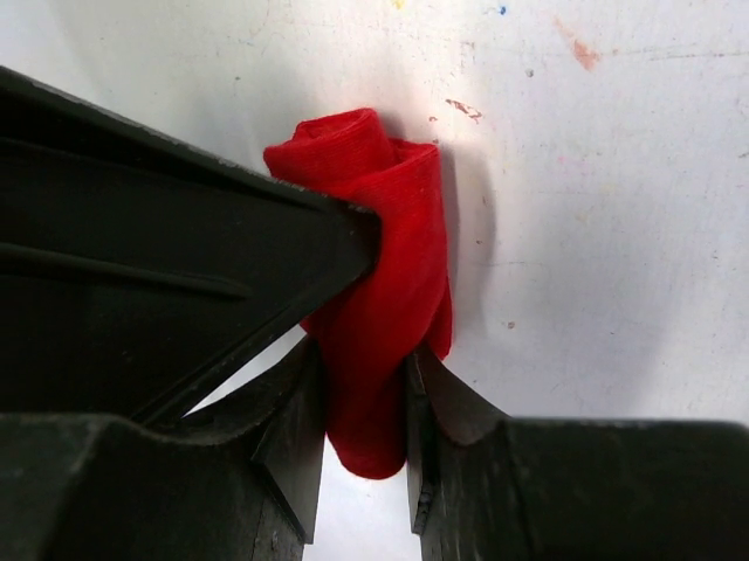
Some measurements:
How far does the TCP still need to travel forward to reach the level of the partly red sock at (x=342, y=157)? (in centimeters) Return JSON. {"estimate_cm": 0.5}
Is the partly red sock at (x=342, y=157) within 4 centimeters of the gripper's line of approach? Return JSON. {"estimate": false}
